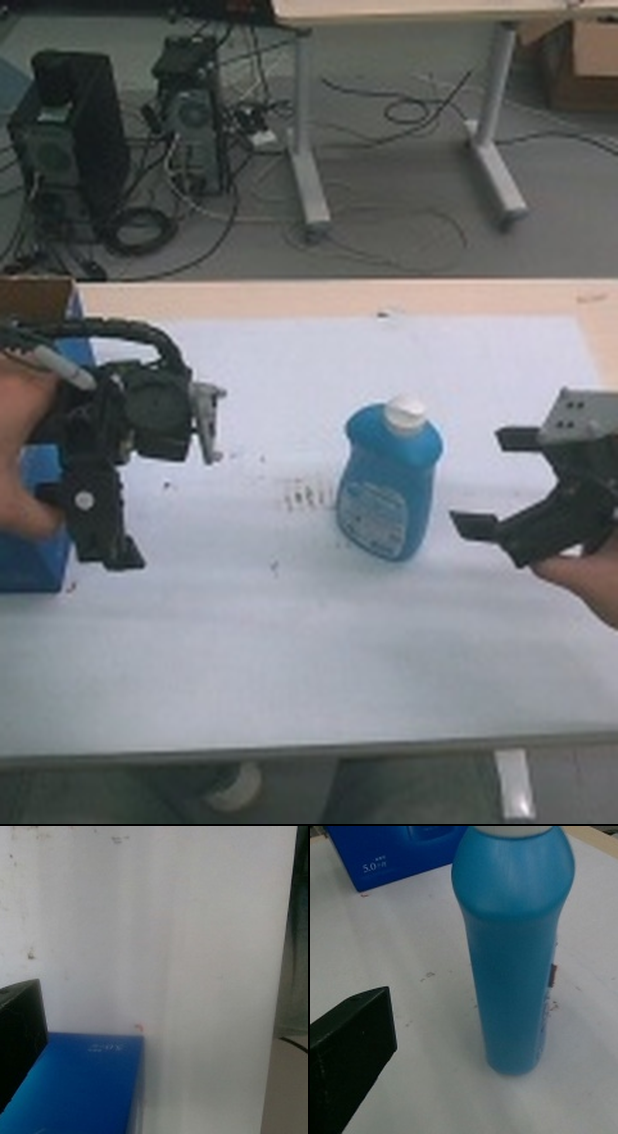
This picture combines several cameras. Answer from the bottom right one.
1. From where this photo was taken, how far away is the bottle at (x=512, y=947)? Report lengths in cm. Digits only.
11.4
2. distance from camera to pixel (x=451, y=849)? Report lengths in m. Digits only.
0.427
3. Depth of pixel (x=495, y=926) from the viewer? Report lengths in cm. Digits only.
10.7
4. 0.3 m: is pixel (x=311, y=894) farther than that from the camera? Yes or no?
yes
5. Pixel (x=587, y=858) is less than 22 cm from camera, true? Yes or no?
no
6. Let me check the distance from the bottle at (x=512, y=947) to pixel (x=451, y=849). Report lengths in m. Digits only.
0.365
